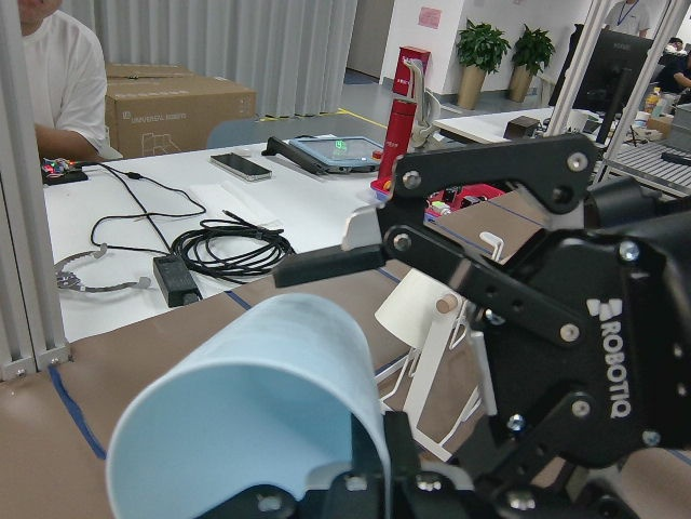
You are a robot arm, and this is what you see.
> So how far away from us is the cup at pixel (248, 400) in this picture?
Approx. 7 inches.
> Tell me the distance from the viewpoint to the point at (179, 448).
Approx. 6 inches.
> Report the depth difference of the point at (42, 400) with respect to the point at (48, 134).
Approx. -32 inches.
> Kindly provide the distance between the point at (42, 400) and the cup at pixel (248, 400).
Approx. 16 inches.
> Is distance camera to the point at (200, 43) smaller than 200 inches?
Yes.
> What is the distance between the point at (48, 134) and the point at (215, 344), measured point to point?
Approx. 55 inches.
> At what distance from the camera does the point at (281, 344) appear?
Approx. 5 inches.
